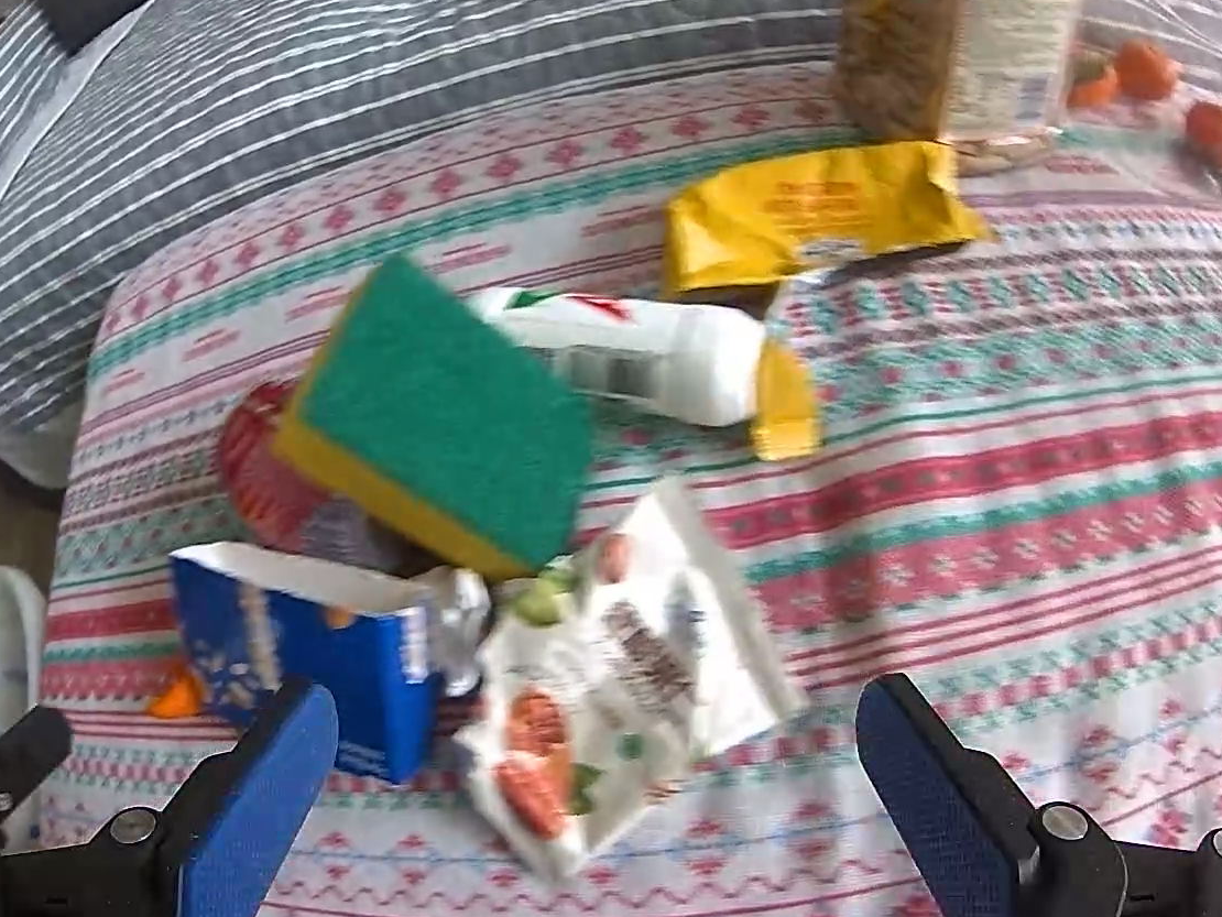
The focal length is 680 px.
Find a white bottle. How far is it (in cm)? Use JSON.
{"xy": [677, 360], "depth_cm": 19.2}
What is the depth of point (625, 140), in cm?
27.4
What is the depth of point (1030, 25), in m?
0.163
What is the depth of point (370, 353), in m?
0.155
